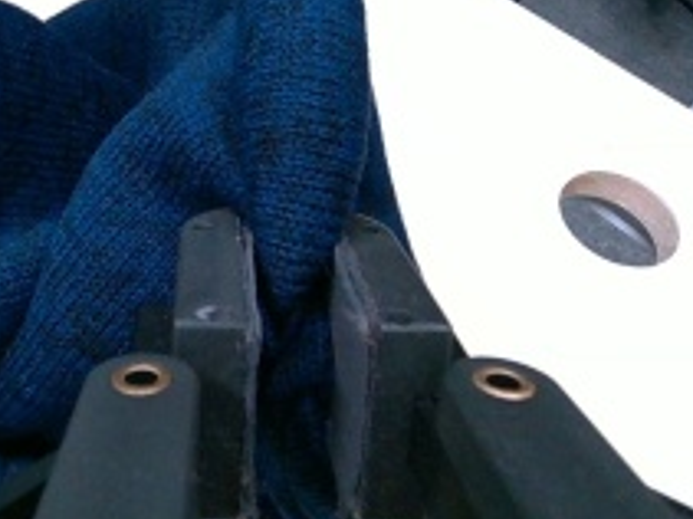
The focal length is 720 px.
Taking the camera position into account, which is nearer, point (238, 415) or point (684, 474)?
point (238, 415)

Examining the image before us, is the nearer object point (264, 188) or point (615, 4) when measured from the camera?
point (264, 188)

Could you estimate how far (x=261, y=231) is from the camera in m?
0.10

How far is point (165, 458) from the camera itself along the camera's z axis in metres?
0.06

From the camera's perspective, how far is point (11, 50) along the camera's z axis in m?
0.11

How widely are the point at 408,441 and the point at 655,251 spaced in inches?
10.95

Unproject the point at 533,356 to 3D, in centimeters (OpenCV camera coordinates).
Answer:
(6.6, 3.5, 28.1)

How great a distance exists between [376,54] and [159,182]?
0.875 ft

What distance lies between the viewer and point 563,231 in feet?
1.03

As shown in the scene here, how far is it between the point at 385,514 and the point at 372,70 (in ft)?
0.94

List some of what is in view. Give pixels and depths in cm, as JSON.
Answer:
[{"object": "knit", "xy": [287, 67], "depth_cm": 9.3}]

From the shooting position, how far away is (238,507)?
81 millimetres

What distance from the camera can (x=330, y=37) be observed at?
0.309ft

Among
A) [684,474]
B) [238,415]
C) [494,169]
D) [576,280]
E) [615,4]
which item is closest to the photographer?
[238,415]

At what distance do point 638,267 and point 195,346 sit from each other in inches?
10.97

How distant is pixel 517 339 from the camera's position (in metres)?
0.28

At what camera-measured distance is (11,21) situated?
0.11 m

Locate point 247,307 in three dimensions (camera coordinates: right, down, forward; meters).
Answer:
(-0.011, 0.005, 0.080)
